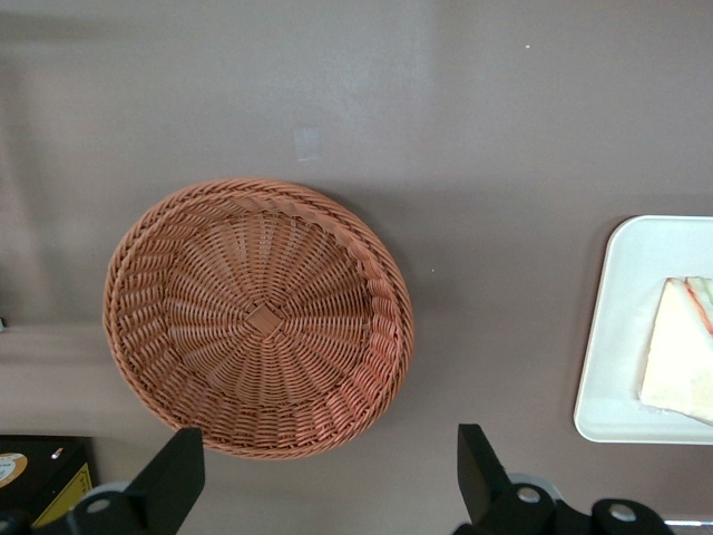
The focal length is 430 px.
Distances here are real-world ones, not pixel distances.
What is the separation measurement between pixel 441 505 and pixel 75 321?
485mm

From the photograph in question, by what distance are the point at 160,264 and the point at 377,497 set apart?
38.0cm

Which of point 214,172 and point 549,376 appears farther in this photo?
point 549,376

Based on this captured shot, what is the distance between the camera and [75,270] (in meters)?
0.454

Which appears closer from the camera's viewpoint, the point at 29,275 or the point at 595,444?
the point at 29,275

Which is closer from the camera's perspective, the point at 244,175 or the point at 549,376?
the point at 244,175

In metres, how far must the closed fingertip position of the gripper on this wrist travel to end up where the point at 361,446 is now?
0.384

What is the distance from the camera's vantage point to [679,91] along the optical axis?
392 millimetres

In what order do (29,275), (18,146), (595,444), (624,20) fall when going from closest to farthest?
1. (624,20)
2. (18,146)
3. (29,275)
4. (595,444)

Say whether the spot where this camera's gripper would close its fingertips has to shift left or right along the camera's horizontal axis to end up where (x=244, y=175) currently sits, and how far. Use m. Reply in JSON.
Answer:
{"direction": "left", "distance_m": 0.100}

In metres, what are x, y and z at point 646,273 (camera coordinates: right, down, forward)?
(0.295, 0.000, 0.442)

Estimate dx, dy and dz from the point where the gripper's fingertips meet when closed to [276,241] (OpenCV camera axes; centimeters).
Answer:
(-7.0, -8.5, 26.7)

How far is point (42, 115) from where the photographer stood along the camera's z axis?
0.407 meters

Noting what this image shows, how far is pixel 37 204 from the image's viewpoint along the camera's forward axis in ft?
1.420

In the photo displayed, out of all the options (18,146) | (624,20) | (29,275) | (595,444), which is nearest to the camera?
(624,20)

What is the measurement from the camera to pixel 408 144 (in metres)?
0.410

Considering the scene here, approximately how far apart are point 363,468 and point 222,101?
437 mm

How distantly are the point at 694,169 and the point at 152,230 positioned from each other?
0.510 m

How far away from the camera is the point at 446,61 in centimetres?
38.7

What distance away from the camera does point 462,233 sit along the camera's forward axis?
43.5 centimetres

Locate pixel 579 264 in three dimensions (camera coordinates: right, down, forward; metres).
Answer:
(0.226, -0.010, 0.443)

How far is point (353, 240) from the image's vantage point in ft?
1.254

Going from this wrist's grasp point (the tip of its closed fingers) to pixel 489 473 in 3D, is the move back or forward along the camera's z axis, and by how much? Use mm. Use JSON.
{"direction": "back", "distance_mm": 50}

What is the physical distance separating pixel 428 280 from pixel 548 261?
124 millimetres

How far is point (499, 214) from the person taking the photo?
428mm

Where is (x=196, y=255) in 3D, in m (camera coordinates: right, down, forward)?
(-0.165, -0.018, 0.436)

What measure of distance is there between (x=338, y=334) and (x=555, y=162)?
275 millimetres
